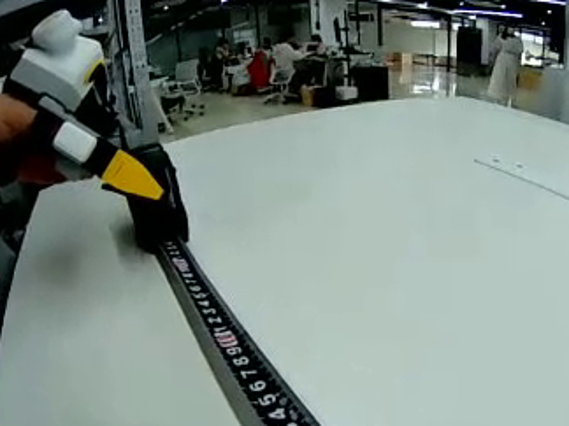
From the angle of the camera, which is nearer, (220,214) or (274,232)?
(274,232)

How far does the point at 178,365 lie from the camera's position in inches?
7.62

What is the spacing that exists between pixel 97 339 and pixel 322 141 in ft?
1.480

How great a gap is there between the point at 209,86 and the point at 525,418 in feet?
20.914

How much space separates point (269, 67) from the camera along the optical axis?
208.13 inches

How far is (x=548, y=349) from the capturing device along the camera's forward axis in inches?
6.60

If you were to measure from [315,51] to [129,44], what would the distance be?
436.5cm

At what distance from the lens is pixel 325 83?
14.879 ft

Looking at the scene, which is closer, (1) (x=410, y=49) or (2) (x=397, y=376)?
(2) (x=397, y=376)

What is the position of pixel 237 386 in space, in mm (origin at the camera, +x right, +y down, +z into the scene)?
(-24, 83, 164)

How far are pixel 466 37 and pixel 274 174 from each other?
650.8cm

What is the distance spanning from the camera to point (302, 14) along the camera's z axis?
5.881 metres

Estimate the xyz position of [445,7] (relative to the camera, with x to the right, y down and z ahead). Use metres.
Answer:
(2.717, -3.818, 5.486)

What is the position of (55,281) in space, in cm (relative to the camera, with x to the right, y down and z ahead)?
(-21.2, 5.3, 29.1)

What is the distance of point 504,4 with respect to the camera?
486.5cm

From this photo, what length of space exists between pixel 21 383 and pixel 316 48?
17.645ft

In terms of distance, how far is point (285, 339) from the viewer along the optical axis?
20.6cm

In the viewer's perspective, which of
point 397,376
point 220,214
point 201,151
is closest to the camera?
point 397,376

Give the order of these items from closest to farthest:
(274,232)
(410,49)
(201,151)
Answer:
(274,232)
(201,151)
(410,49)

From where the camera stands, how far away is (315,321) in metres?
0.216

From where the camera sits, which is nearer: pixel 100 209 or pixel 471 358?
pixel 471 358

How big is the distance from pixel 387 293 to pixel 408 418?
0.096 metres

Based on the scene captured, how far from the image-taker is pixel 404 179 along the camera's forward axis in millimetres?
409
